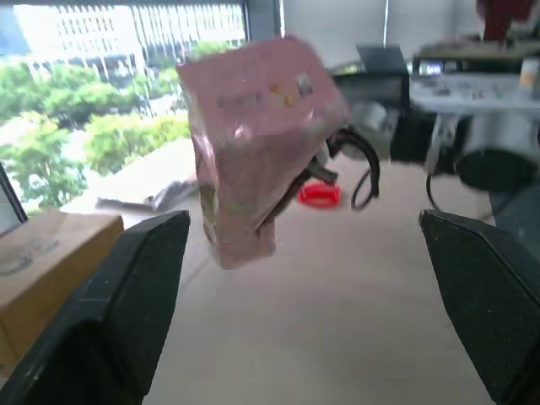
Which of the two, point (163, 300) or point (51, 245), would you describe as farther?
point (51, 245)

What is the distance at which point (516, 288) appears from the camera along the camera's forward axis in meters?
0.063

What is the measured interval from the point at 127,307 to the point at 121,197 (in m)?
0.691

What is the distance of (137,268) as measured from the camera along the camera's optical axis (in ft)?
0.217

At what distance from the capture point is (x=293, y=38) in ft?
0.649

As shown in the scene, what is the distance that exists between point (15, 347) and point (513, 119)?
20.97 inches

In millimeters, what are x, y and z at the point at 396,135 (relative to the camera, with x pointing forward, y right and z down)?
(343, 130, -71)

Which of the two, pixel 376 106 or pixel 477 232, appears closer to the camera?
pixel 477 232

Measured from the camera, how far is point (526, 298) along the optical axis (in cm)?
6.1

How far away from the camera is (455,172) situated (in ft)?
1.074

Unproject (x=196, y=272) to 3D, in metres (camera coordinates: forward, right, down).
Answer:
(0.465, -0.103, 0.096)

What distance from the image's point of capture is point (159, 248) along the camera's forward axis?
78 mm

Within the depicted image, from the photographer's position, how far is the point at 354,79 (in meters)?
0.347

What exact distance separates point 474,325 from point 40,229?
51.4 centimetres

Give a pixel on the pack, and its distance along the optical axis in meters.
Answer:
[254,143], 0.173 meters

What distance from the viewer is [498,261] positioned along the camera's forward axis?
67 millimetres

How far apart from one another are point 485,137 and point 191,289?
1.214 feet
